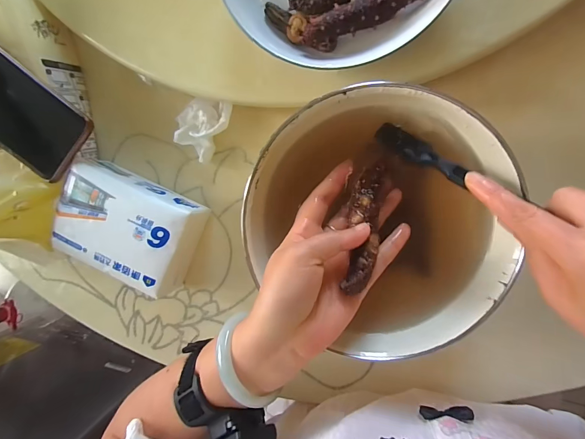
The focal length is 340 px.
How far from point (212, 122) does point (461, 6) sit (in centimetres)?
23.3

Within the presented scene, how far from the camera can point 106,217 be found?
1.023ft

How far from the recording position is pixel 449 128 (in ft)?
0.856

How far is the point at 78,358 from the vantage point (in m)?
1.046

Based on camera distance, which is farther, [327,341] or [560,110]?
[560,110]

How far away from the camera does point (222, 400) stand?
0.864ft

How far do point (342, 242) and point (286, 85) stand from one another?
15.0 centimetres

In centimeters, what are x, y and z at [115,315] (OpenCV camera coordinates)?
(-20.1, 10.9, 37.7)

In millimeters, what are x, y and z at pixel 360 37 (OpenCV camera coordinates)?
(54, -144, 269)

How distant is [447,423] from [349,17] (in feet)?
1.030

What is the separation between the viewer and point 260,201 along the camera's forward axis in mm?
277

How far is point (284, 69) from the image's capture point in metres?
0.289

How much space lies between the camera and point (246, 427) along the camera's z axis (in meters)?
0.260

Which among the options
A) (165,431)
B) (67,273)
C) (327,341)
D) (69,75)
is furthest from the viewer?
(67,273)

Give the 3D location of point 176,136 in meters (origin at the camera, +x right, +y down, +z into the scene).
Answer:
(-0.115, -0.081, 0.329)

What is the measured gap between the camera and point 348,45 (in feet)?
0.890

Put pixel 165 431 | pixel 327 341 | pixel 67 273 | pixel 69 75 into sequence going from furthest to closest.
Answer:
pixel 67 273
pixel 69 75
pixel 165 431
pixel 327 341

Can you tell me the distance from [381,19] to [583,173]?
0.730 ft

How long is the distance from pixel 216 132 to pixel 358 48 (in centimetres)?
14.8

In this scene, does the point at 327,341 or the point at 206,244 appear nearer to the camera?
the point at 327,341

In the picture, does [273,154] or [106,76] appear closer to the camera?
[273,154]

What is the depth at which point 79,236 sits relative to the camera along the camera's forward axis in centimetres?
31.8

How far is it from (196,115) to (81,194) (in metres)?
0.132
